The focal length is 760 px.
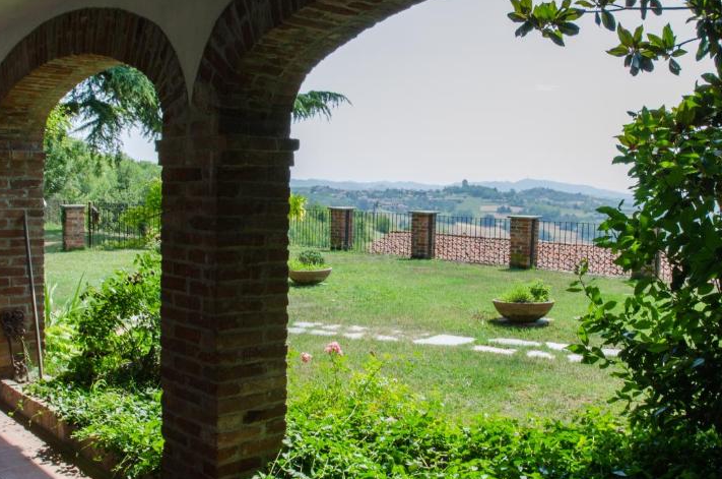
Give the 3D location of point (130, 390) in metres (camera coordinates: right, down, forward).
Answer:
(-1.50, 0.98, 5.02)

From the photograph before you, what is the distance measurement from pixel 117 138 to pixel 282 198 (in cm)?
1333

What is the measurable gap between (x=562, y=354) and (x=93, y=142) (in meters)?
11.5

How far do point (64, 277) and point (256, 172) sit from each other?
11606 millimetres

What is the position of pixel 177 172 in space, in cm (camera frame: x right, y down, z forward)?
(-86, -31, 359)

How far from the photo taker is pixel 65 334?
5.87 meters

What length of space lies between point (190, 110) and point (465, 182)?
21822mm

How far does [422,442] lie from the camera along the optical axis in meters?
3.62

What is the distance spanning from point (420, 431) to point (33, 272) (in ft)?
11.9

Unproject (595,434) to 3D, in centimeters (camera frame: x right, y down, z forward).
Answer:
(114, 95, 365)

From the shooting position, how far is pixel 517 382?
21.2 feet

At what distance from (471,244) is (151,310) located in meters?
12.7

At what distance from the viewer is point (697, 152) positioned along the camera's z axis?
290 cm

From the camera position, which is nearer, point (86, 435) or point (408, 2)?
point (408, 2)

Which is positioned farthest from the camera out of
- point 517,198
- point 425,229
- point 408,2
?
point 517,198

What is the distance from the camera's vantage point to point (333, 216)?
19275 mm

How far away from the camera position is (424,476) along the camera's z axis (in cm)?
320

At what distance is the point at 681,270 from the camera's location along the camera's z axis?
9.63 feet

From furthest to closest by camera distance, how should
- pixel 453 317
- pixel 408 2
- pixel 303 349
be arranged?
pixel 453 317
pixel 303 349
pixel 408 2

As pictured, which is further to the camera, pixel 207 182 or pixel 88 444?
pixel 88 444

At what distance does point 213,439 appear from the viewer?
340 cm

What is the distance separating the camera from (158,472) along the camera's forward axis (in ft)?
12.8
